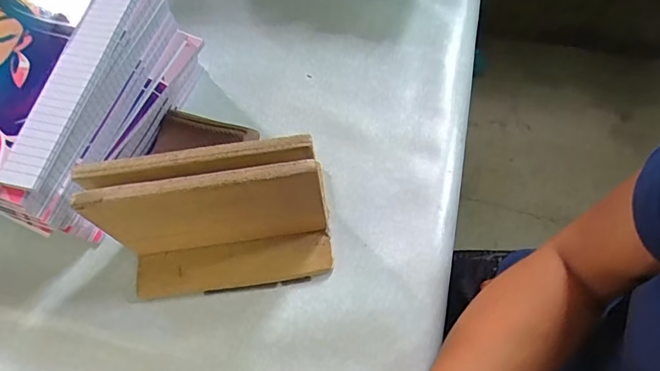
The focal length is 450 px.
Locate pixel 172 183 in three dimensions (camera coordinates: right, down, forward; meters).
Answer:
(-0.100, -0.002, 0.287)

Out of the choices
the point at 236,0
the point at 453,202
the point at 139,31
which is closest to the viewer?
the point at 139,31

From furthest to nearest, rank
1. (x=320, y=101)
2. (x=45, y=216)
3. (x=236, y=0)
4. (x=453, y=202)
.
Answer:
(x=236, y=0)
(x=320, y=101)
(x=453, y=202)
(x=45, y=216)

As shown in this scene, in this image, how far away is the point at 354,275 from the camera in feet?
1.199

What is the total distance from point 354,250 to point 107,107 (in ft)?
0.732

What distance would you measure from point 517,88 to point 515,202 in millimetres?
405

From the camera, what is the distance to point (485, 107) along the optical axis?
1.421 meters

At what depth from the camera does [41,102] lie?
0.312m

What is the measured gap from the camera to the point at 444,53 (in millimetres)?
457

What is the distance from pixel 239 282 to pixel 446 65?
0.287m

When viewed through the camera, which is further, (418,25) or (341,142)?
(418,25)

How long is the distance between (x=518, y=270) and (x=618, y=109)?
144.0 cm

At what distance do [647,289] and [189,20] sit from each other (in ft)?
1.557

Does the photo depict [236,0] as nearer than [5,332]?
No

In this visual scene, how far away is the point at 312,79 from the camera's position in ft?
1.488

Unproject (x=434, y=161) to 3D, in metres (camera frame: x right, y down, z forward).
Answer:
(0.095, -0.021, 0.408)

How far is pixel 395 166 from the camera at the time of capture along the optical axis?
406 mm

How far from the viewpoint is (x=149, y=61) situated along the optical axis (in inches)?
14.81

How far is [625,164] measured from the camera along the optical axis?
1.322m

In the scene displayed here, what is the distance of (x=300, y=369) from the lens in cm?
33.7

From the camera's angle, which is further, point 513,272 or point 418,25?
point 418,25

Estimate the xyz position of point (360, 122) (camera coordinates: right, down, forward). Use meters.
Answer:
(0.029, -0.060, 0.431)

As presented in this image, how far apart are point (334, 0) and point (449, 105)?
174 millimetres
